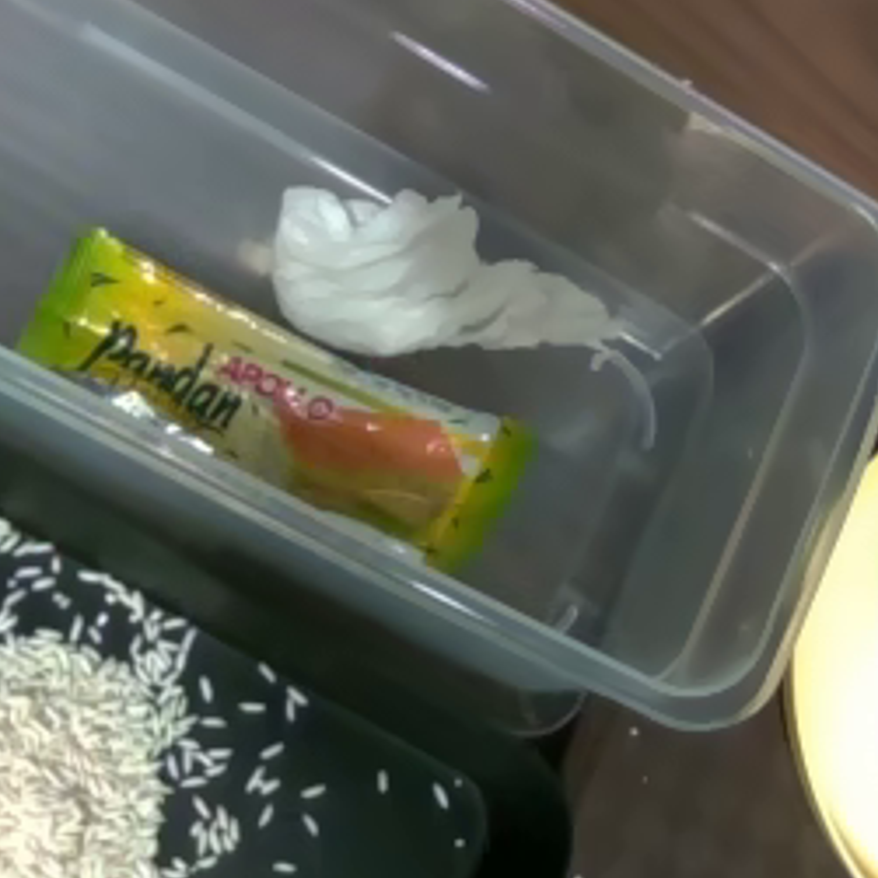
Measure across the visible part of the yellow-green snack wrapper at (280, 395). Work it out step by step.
Actual size ~ 13.2 cm
Edge pixels: (56, 284), (501, 506)
Size in the image = sqrt((501 - 56)**2 + (506 - 284)**2) = 497 px
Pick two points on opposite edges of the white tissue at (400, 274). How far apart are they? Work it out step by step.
Actual size ~ 8.3 cm
Edge pixels: (273, 269), (567, 281)
Size in the image = sqrt((567 - 273)**2 + (281 - 269)**2) = 294 px
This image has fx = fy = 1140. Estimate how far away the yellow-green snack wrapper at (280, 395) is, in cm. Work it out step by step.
Distance = focal length * actual size / size in the image = 1140 * 13.2 / 497 = 30.3 cm
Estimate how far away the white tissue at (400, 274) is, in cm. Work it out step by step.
Distance = focal length * actual size / size in the image = 1140 * 8.3 / 294 = 32.2 cm
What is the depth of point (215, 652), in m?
0.307
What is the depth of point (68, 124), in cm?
32.6
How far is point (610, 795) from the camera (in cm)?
32.6
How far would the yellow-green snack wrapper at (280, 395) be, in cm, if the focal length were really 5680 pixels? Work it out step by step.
Distance = focal length * actual size / size in the image = 5680 * 13.2 / 497 = 150.9 cm
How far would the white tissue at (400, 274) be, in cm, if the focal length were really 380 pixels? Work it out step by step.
Distance = focal length * actual size / size in the image = 380 * 8.3 / 294 = 10.7 cm
